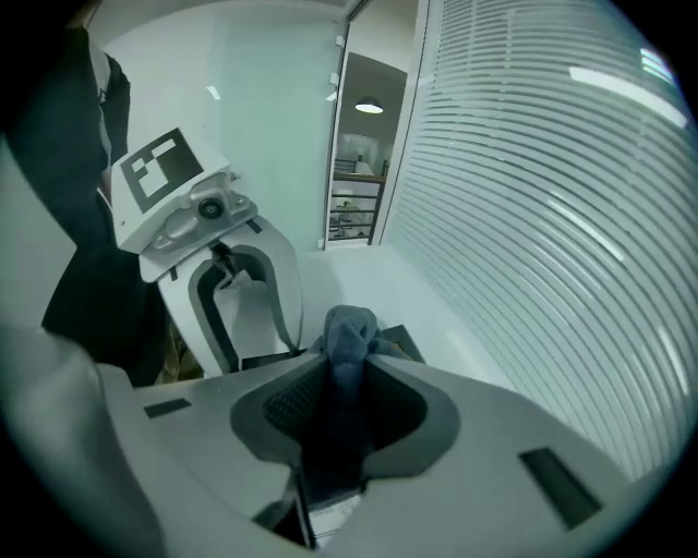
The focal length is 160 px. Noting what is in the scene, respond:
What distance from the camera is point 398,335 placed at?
0.152m

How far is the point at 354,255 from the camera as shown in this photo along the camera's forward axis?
0.891 ft

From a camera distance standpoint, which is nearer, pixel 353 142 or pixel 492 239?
pixel 492 239

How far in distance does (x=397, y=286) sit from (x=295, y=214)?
128.2cm

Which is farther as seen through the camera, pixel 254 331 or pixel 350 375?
pixel 254 331

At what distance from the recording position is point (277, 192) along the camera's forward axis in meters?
1.118

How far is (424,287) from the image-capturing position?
23.0 cm

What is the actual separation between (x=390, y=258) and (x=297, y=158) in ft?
4.008

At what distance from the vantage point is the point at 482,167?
25.4cm

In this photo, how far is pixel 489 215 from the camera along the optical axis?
0.270m

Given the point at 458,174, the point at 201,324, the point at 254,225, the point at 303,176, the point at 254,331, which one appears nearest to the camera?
the point at 201,324

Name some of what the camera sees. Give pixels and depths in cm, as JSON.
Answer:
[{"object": "blue cloth", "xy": [350, 331], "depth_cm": 10.2}]

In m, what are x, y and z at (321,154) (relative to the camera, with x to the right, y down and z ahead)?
(-0.223, -0.942, 1.070)

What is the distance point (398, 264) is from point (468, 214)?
0.230 meters

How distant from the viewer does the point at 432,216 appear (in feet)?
1.336

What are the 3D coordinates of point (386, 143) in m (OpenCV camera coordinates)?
(0.611, -2.279, 2.294)

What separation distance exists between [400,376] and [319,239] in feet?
4.944

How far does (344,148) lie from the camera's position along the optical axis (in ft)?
7.728
